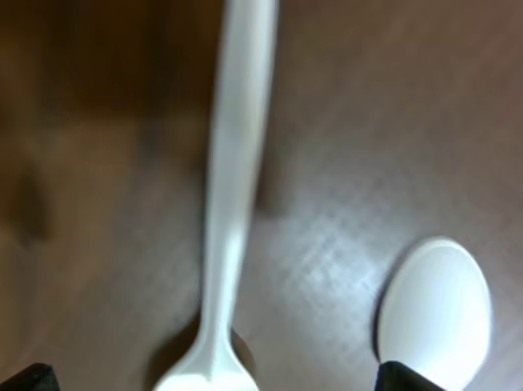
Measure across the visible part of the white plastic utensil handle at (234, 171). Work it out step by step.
True size ≈ 1.3 cm
Endpoints: (209, 169), (257, 174)
Size in pixels = √((257 − 209)² + (174 − 169)²) = 48 px
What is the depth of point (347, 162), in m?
0.114
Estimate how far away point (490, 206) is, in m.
0.124
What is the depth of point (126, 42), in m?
0.096
